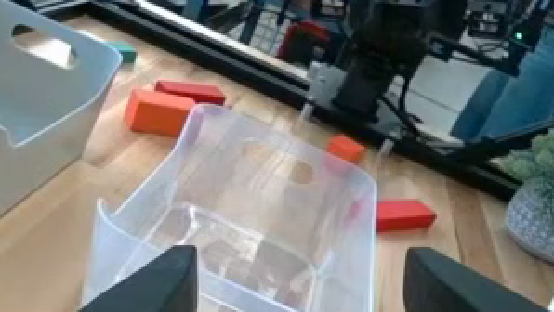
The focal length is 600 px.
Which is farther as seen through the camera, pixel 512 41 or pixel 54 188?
pixel 512 41

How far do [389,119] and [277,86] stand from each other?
0.499ft

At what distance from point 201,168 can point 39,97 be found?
0.478 feet

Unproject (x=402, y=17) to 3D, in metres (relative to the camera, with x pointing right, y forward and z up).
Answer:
(0.129, 0.629, 0.142)

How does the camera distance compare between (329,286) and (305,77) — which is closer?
(329,286)

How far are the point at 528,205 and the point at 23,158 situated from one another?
0.522m

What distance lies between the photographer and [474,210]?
2.288 ft

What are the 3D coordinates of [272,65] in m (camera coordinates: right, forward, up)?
(-0.007, 0.833, 0.123)

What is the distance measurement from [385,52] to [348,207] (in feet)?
1.106

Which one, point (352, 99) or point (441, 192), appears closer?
point (441, 192)

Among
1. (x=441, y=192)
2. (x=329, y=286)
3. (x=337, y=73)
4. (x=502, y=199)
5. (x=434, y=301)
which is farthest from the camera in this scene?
(x=337, y=73)

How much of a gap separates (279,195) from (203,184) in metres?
0.059

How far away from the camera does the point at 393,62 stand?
2.421ft

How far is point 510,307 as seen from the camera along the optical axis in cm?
8.1

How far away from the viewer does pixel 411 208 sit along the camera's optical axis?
59.6 cm

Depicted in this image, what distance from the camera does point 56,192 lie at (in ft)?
1.348

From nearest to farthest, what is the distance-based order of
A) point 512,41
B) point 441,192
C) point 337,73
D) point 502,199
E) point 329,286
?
point 329,286 < point 512,41 < point 441,192 < point 502,199 < point 337,73

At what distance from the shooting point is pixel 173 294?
83 millimetres

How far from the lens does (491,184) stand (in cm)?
76.6

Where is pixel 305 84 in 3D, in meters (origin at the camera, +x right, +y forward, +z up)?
(0.038, 0.824, 0.097)

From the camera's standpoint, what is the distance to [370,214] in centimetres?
37.3

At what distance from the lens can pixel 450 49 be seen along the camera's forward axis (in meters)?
0.567

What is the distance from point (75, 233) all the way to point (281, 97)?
1.435 ft
